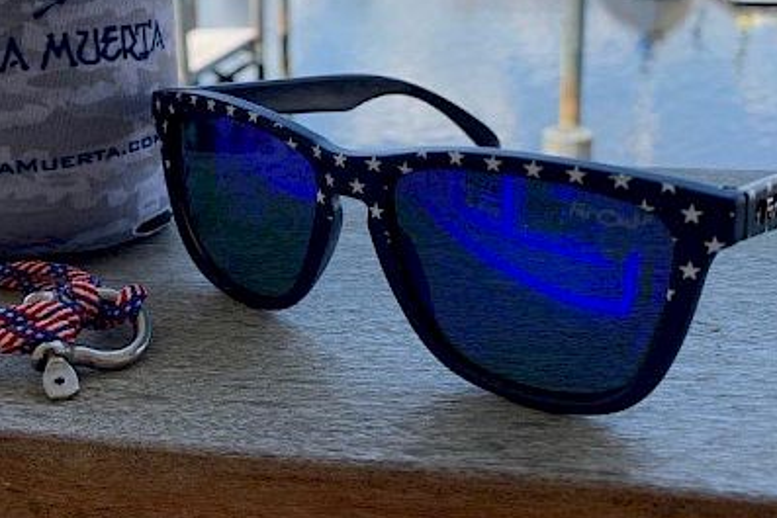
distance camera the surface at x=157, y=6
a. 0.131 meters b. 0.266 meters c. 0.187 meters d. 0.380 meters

d

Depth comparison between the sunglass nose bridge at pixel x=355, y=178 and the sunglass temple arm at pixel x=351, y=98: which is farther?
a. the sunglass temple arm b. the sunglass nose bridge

a

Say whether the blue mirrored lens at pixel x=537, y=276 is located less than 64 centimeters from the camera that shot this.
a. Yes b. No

a

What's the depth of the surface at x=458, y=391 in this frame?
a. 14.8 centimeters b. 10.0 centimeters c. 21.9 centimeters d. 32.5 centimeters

d

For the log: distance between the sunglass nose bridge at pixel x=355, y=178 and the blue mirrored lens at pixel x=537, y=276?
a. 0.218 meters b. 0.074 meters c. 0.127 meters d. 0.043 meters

d

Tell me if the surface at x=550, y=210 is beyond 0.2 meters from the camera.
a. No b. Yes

b

